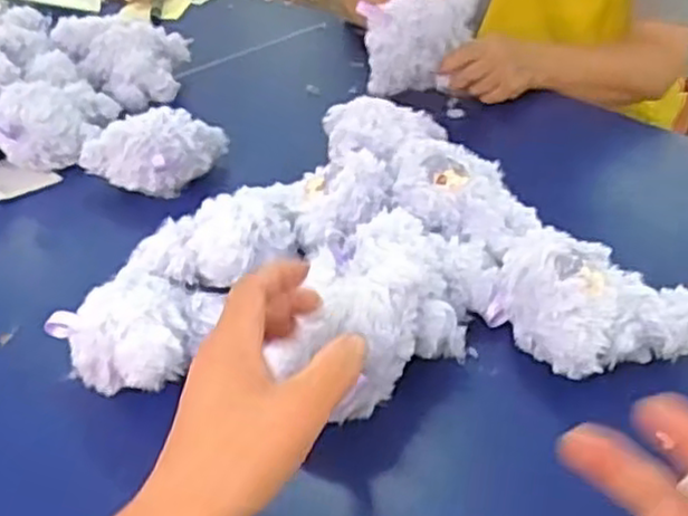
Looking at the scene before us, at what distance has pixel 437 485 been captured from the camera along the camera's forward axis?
488 millimetres

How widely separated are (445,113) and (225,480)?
0.596 metres

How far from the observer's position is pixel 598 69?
34.18 inches

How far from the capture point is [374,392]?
0.507m

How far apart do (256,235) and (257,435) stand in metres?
0.242

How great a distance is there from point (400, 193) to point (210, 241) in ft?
0.547

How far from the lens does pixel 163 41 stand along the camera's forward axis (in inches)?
36.78

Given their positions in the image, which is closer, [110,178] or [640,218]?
[110,178]

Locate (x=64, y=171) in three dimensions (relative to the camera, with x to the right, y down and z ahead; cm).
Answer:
(-28.4, -8.8, 79.7)

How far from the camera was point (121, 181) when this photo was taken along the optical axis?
728 millimetres

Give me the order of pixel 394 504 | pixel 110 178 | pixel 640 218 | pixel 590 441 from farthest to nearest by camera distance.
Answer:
pixel 640 218 > pixel 110 178 > pixel 394 504 > pixel 590 441

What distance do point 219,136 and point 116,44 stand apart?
0.810 feet

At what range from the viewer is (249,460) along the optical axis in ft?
1.118

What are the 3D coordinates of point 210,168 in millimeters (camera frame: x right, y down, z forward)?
(-129, -87, 764)

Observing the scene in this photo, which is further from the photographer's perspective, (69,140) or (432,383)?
(69,140)

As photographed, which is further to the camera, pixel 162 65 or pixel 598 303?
pixel 162 65

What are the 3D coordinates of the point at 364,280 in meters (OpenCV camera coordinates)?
(0.014, 0.015, 0.526)

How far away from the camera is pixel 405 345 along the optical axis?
50.8 cm

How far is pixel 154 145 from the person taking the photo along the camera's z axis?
71.6 cm

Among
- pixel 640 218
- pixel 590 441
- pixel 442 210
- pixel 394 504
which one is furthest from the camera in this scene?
pixel 640 218

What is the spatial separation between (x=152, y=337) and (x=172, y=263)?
93 mm

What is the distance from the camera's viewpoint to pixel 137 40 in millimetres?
919

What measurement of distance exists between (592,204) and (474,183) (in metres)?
0.266
